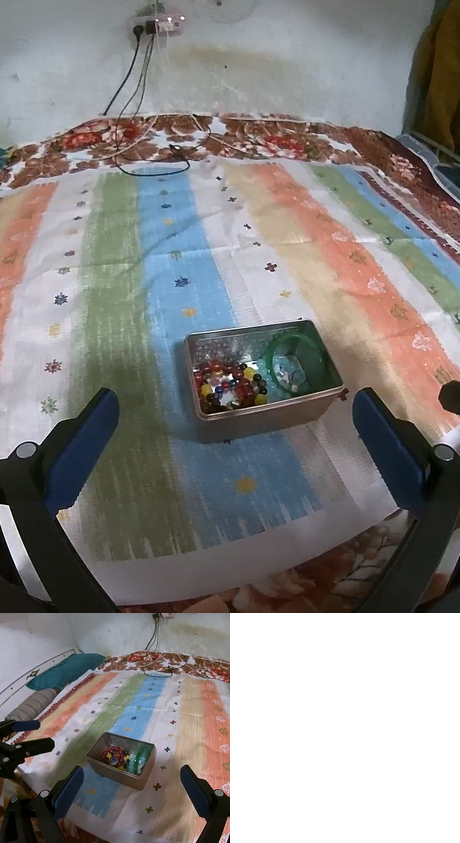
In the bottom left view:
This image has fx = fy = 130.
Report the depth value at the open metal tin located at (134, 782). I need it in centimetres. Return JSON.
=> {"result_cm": 23.9}
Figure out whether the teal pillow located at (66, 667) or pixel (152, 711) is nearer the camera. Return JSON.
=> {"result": "pixel (152, 711)"}
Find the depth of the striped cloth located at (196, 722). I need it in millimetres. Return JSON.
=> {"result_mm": 364}
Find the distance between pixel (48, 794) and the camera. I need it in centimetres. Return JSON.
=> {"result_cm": 7.0}
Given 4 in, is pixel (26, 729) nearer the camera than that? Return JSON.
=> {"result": false}
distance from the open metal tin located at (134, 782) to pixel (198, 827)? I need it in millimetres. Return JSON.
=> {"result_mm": 174}
